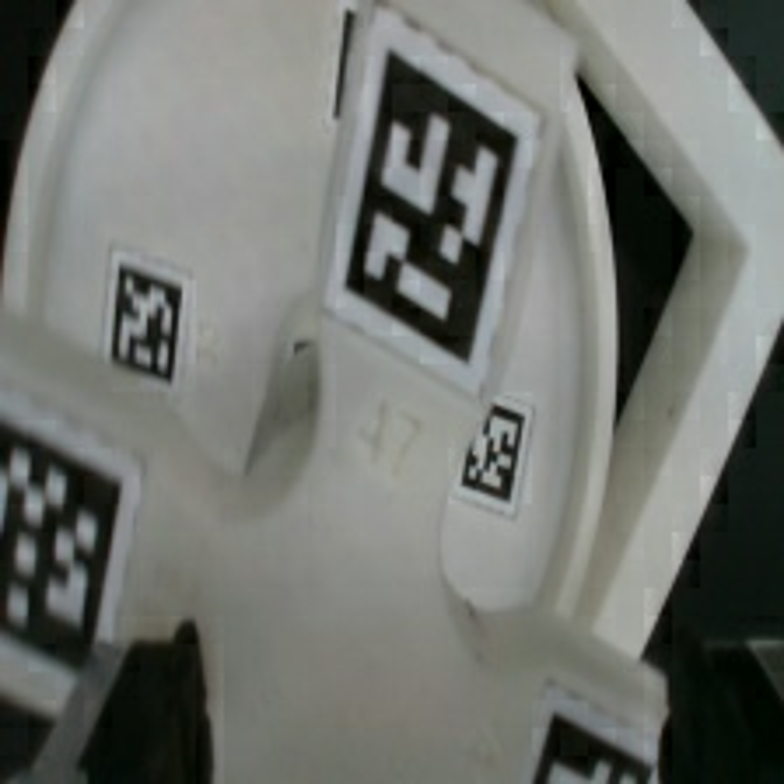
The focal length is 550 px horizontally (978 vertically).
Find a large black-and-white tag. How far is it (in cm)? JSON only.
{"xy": [439, 162], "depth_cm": 7.8}
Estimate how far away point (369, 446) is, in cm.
8.3
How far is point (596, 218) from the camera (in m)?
0.193
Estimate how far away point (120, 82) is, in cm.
17.5
